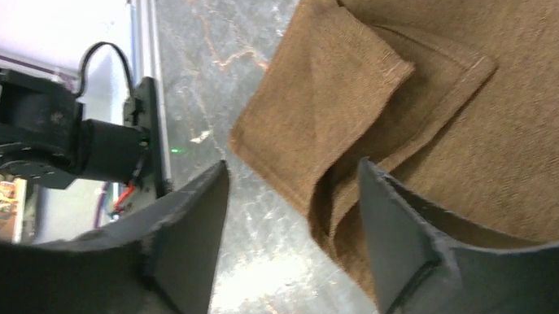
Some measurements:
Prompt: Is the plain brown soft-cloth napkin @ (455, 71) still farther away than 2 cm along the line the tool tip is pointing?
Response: Yep.

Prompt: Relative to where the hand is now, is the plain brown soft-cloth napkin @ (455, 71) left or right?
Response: Right.

